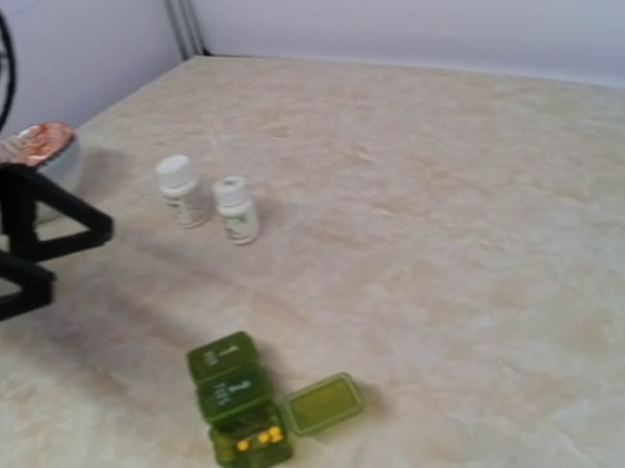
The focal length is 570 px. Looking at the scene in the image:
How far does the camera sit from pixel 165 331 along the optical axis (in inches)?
15.72

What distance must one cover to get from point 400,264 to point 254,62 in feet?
1.706

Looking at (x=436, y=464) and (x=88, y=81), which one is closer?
(x=436, y=464)

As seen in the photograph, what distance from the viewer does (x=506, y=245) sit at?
0.397 meters

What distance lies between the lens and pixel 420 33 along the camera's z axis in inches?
27.44

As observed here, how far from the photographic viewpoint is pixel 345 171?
0.521 m

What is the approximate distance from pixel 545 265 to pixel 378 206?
5.85 inches

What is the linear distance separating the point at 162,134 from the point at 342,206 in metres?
0.310

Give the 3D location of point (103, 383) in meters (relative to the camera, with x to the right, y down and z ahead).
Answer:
(-0.143, 0.102, 0.369)

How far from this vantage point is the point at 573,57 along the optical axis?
23.48 inches

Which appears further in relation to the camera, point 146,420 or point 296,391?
point 146,420

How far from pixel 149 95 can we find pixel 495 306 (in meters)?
0.632

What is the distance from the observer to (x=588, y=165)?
0.452 m

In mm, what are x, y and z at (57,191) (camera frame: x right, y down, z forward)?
(-158, -26, 333)

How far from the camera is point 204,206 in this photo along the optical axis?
49.8 cm

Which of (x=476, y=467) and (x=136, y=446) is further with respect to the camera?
(x=136, y=446)

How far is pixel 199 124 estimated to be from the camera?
26.76 inches

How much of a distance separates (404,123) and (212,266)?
257 millimetres

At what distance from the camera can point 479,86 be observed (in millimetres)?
610

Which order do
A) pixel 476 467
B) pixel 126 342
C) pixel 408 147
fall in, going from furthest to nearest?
pixel 408 147, pixel 126 342, pixel 476 467

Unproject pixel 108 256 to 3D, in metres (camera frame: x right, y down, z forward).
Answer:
(-0.182, 0.021, 0.491)

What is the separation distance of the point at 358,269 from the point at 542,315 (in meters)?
0.134

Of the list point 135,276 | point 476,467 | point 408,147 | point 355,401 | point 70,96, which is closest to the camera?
point 476,467
